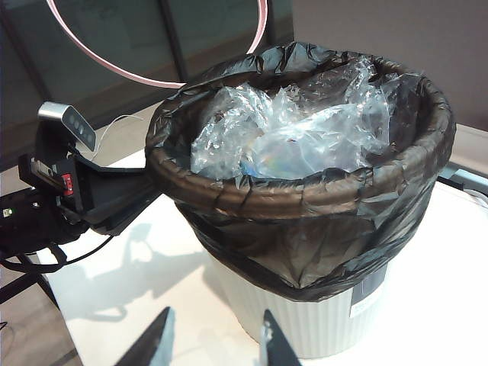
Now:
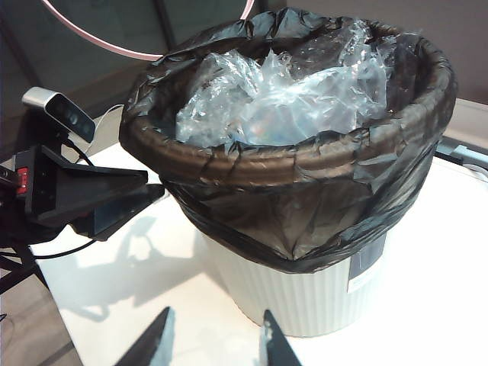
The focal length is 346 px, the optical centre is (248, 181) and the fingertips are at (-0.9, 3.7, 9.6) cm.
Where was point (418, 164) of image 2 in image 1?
[418, 199]
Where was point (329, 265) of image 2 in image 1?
[333, 295]
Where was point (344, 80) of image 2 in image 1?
[349, 118]
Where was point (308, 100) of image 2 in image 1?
[315, 136]
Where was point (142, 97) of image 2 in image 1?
[159, 129]
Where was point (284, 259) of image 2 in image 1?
[290, 287]
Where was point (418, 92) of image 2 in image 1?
[420, 132]
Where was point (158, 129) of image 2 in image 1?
[173, 159]
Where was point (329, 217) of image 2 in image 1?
[334, 248]
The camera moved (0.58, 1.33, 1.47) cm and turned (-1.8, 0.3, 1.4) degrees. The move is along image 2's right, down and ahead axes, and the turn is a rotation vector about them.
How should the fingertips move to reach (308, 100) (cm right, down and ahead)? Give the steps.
Same point in image 1: (315, 136)
Lens distortion: small
Corrected for the turn = (315, 136) rotated by (1.8, -0.3, -1.4) degrees = (312, 123)
Shift in y = 123 - 100 = 23 px
Pixels from centre = 123 - 181 = -58 px
Depth = (focal length * move down - pixels from centre * move ahead) / shift = (346 * 1.33 - (-58) * 1.47) / 23 = (460.18 - (-85.26)) / 23 = 545.44 / 23 = 23.7 cm
Right of the camera = (x - centre x) * depth / focal length = (308 - 248) * 23.7 / 346 = 4.1 cm
Down from the camera = (y - centre y) * depth / focal length = (100 - 181) * 23.7 / 346 = -5.5 cm
From the fingertips = (right, down, depth) - fingertips = (4.1, -5.5, 23.7) - (-0.9, 3.7, 9.6) = (5.0, -9.2, 14.1) cm
If I closed now, would that point be between the fingertips? no
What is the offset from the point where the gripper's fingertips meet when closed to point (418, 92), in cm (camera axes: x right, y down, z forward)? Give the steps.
Same point in image 1: (420, 132)
Lens distortion: small
Corrected for the turn = (420, 132) rotated by (1.8, -0.3, -1.4) degrees = (417, 117)
Shift in y = 117 - 92 = 25 px
Pixels from centre = 117 - 181 = -64 px
Depth = (focal length * move down - pixels from centre * move ahead) / shift = (346 * 1.33 - (-64) * 1.47) / 25 = (460.18 - (-94.08)) / 25 = 554.26 / 25 = 22.2 cm
Right of the camera = (x - centre x) * depth / focal length = (418 - 248) * 22.2 / 346 = 10.9 cm
Down from the camera = (y - centre y) * depth / focal length = (92 - 181) * 22.2 / 346 = -5.7 cm
From the fingertips = (right, down, depth) - fingertips = (10.9, -5.7, 22.2) - (-0.9, 3.7, 9.6) = (11.8, -9.4, 12.6) cm
If I closed now, would that point be between the fingertips? no
